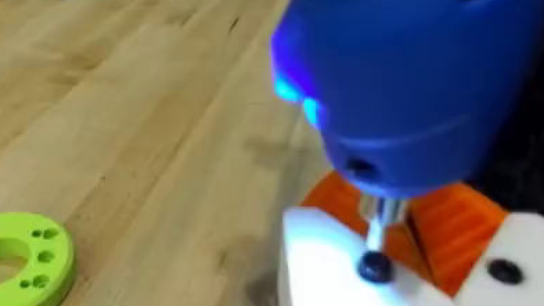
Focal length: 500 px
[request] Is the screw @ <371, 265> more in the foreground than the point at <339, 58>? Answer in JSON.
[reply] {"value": false}
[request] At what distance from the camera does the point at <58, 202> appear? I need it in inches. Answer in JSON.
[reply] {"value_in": 15.0}
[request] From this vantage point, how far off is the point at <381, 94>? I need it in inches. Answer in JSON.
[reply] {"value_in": 4.1}
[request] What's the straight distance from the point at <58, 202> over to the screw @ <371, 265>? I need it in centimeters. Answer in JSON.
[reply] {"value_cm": 31.8}
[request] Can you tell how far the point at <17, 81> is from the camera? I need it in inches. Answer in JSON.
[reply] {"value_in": 19.9}
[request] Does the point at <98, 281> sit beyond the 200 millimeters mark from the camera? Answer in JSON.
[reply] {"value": true}
